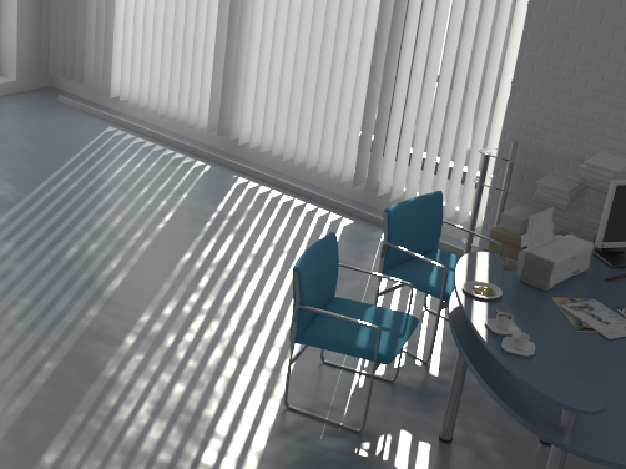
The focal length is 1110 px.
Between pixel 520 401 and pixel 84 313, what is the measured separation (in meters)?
2.60

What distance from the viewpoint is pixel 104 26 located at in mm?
8568

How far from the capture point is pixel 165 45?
8.16 meters

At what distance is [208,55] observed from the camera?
797 centimetres

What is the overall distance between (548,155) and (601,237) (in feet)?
4.33

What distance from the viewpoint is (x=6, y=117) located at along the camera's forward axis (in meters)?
8.35

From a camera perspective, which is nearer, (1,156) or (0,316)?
(0,316)

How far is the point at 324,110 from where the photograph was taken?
7589 mm

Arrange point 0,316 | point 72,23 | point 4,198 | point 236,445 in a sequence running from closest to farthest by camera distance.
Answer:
point 236,445 → point 0,316 → point 4,198 → point 72,23

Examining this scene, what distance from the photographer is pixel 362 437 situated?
497cm

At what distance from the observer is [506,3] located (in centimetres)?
655

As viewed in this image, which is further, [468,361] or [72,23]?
[72,23]

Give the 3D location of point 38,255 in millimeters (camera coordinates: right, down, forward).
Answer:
(-1566, 117, 6255)

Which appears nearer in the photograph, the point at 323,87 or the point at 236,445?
the point at 236,445

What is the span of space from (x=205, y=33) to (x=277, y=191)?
126 centimetres

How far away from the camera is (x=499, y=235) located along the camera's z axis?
632 cm

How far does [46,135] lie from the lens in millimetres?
8102

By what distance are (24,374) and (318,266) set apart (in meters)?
1.46

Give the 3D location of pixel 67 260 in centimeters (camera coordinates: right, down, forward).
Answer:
(-139, 15, 624)

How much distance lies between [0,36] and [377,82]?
342 cm

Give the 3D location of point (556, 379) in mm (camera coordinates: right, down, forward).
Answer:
(840, 501, 3828)

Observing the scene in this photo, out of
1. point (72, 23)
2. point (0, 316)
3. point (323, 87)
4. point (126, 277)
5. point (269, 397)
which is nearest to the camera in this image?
point (269, 397)

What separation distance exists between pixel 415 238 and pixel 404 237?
114 mm
